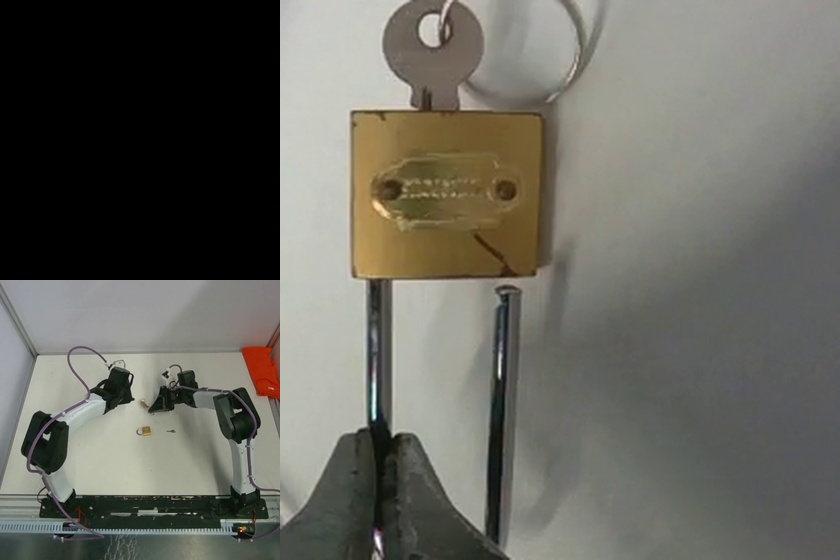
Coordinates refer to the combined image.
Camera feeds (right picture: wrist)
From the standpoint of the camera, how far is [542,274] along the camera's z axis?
147mm

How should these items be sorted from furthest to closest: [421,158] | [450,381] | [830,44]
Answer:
[450,381], [421,158], [830,44]

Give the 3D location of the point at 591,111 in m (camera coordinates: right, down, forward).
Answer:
(0.004, -0.025, 0.137)

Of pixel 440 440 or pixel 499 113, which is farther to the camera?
pixel 440 440

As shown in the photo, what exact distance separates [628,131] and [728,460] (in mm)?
48

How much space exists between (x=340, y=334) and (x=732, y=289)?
99 millimetres

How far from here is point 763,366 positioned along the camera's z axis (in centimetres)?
12.0

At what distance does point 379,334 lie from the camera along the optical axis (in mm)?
143

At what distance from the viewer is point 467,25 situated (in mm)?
137

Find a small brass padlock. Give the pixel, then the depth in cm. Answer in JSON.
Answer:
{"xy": [448, 195], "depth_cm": 13.6}

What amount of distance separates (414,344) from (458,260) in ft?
0.130

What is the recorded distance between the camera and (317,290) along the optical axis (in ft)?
0.642

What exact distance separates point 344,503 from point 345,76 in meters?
0.105

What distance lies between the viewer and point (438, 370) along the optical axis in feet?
0.550

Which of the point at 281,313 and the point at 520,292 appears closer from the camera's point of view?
the point at 520,292

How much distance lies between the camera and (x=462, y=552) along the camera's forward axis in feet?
0.299

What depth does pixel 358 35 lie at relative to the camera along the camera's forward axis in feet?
0.580

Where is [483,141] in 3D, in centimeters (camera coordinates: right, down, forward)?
(-1.2, -2.1, 13.7)

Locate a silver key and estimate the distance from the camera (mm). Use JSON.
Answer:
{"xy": [430, 51], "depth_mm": 137}
